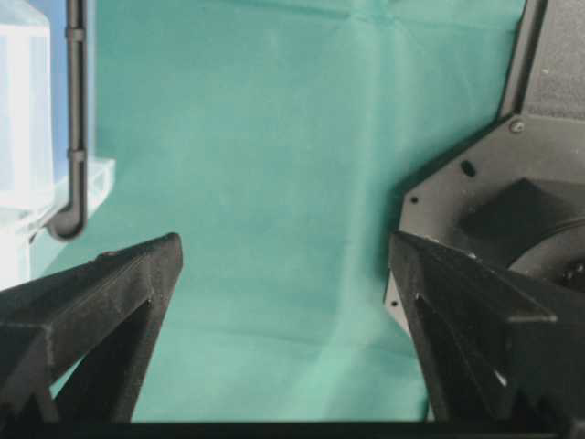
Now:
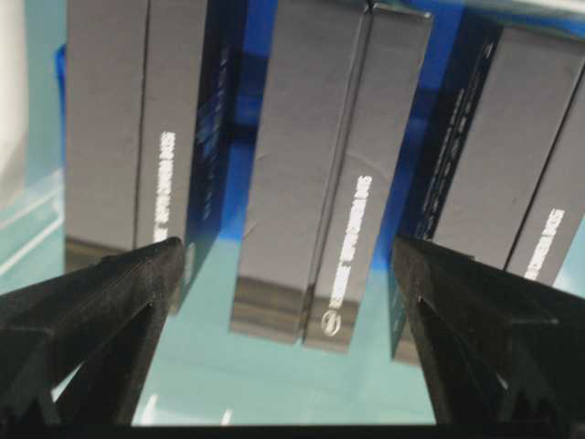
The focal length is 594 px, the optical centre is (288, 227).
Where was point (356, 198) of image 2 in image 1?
out of view
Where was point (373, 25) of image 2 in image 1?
out of view
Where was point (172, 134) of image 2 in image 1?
out of view
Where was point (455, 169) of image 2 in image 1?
out of view
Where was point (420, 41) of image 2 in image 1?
out of view
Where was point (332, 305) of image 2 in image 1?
out of view
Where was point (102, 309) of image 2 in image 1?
on the gripper
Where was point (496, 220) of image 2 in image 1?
out of view
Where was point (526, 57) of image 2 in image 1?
out of view
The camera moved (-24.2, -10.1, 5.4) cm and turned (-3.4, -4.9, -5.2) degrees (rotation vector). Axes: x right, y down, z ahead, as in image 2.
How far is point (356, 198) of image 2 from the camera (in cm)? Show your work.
Same point in image 1: out of view, so can't triangulate
Depth ≈ 22.9 cm
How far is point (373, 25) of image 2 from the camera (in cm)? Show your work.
Same point in image 1: out of view, so can't triangulate
Depth ≈ 20.3 cm
